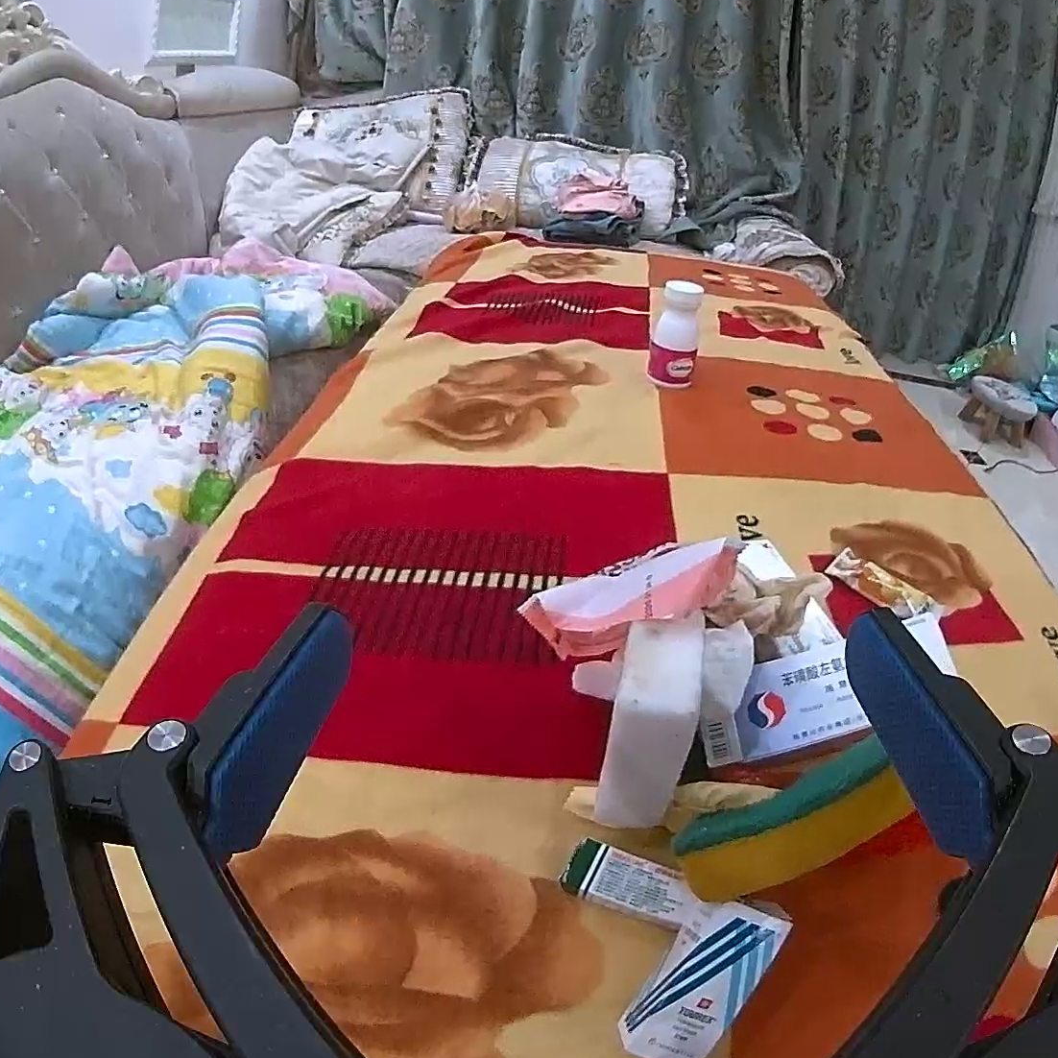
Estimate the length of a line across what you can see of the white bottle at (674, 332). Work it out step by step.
Physical size ≈ 11.2 cm
Edge pixels: (669, 387), (680, 280)
Size in pixels = √((680 - 669)² + (387 - 280)²) = 108 px
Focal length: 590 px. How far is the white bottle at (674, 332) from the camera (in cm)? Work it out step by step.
Depth = focal length × physical size / size in pixels = 590 × 11.2 / 108 = 61.2 cm
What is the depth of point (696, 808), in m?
0.22
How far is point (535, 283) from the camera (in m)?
0.88
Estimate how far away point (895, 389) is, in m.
0.69
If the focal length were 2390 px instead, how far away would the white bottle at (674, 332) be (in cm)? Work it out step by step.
Depth = focal length × physical size / size in pixels = 2390 × 11.2 / 108 = 247.9 cm
